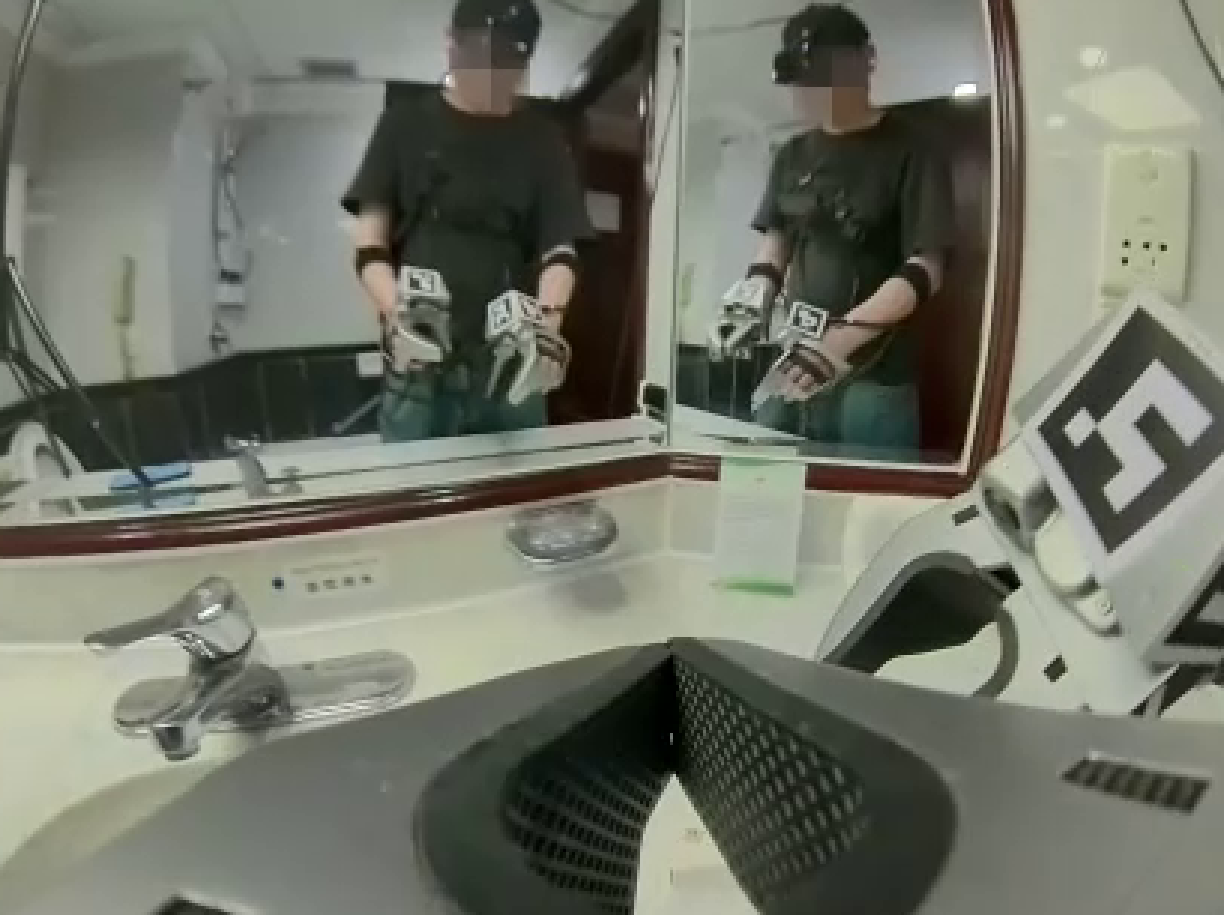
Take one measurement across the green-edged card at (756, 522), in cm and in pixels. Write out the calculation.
True size ≈ 9.4 cm
Edges: (715, 519), (801, 527)
Size in the image = sqrt((801 - 715)^2 + (527 - 519)^2) = 86 px
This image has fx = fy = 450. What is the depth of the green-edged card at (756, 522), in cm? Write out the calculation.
Depth = focal length * true size / size in the image = 450 * 9.4 / 86 = 49.2 cm
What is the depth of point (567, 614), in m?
0.427
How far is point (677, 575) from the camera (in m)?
0.501
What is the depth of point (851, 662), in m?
0.181
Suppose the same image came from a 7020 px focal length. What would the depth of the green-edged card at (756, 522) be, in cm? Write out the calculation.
Depth = focal length * true size / size in the image = 7020 * 9.4 / 86 = 767.3 cm
